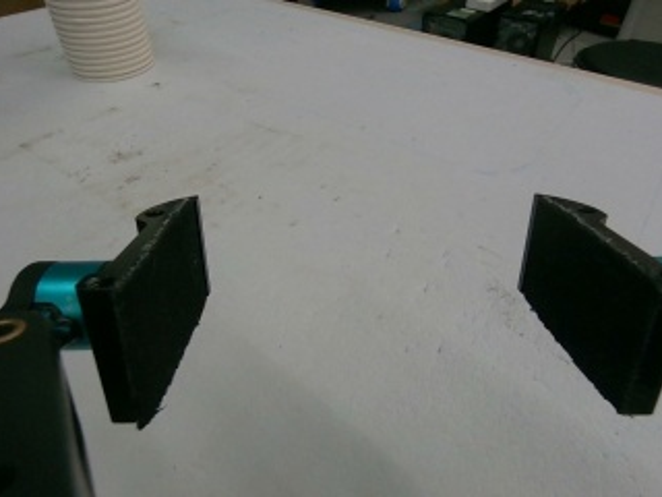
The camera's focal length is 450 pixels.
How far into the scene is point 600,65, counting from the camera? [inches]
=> About 38.2 inches.
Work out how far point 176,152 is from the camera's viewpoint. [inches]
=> Somewhere near 11.7 inches.
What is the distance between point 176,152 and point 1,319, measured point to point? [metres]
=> approx 0.246 metres
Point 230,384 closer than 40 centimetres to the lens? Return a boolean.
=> True
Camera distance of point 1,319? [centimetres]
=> I'd say 6.9 centimetres.
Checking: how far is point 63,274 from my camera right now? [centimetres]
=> Its depth is about 8.2 centimetres.
